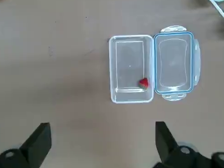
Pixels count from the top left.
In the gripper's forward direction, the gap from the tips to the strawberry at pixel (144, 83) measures 0.424 m.
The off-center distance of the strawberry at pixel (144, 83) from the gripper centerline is 0.104 m right.
